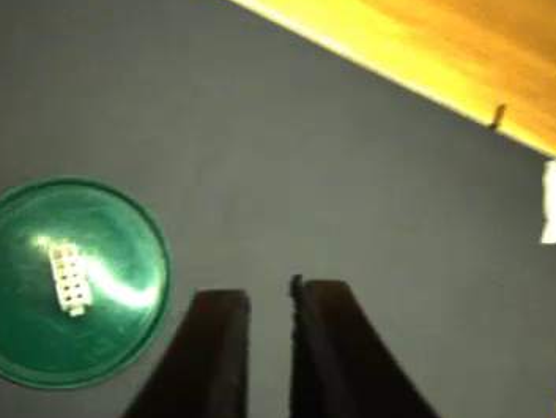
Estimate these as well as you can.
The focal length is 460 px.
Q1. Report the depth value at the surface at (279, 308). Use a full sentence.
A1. The surface at (279, 308) is at a depth of 28.4 centimeters.

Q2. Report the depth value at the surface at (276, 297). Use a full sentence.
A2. The surface at (276, 297) is at a depth of 28.7 centimeters.

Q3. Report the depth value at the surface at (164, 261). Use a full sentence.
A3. The surface at (164, 261) is at a depth of 27.8 centimeters.

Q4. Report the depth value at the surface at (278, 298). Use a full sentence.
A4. The surface at (278, 298) is at a depth of 28.7 centimeters.

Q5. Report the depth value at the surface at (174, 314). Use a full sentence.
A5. The surface at (174, 314) is at a depth of 26.2 centimeters.

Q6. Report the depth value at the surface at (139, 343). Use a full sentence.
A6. The surface at (139, 343) is at a depth of 24.7 centimeters.

